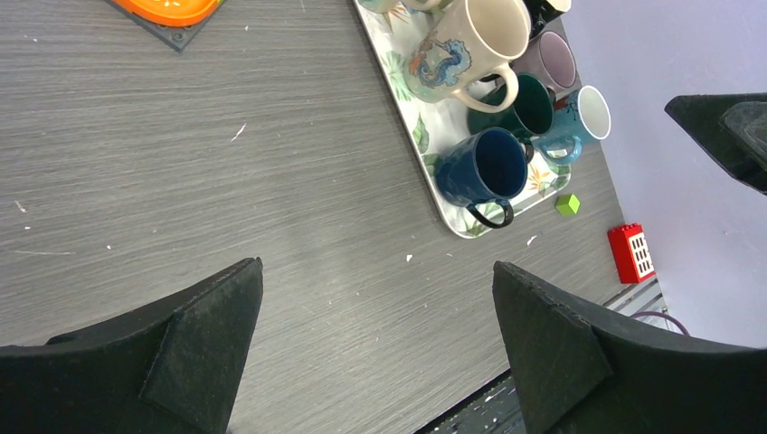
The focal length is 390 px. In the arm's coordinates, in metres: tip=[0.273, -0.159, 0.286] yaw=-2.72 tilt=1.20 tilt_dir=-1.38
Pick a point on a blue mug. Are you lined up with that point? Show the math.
Blue mug: pixel (497, 180)
Spot straight below the gripper: (239, 300)
Error right in the image ≈ 0.294 m
Error up in the image ≈ 0.159 m
Image right, in the arm's axes = (cos(yaw), sin(yaw)) = (cos(-2.72), sin(-2.72)) = (-0.912, -0.409)
Image up, in the arm's axes = (-sin(yaw), cos(yaw)) = (0.409, -0.912)
Move = error right * image right + error up * image up = 0.294 * (-0.912, -0.409) + 0.159 * (0.409, -0.912) = (-0.203, -0.265) m
New position = tip + move = (0.273, -0.159) + (-0.203, -0.265) = (0.070, -0.424) m
Length of the move = sqrt((-0.203)^2 + (-0.265)^2) = 0.334 m
Lined up (within 0.02 m)? 0.334 >= 0.02, so no
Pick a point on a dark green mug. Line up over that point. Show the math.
Dark green mug: pixel (520, 124)
Spot straight below the gripper: (239, 300)
Error right in the image ≈ 0.301 m
Error up in the image ≈ 0.223 m
Image right, in the arm's axes = (cos(yaw), sin(yaw)) = (cos(-2.72), sin(-2.72)) = (-0.912, -0.409)
Image up, in the arm's axes = (-sin(yaw), cos(yaw)) = (0.409, -0.912)
Move = error right * image right + error up * image up = 0.301 * (-0.912, -0.409) + 0.223 * (0.409, -0.912) = (-0.183, -0.326) m
New position = tip + move = (0.273, -0.159) + (-0.183, -0.326) = (0.090, -0.485) m
Length of the move = sqrt((-0.183)^2 + (-0.326)^2) = 0.374 m
Lined up before the move (within 0.02 m)? 0.374 >= 0.02, so no
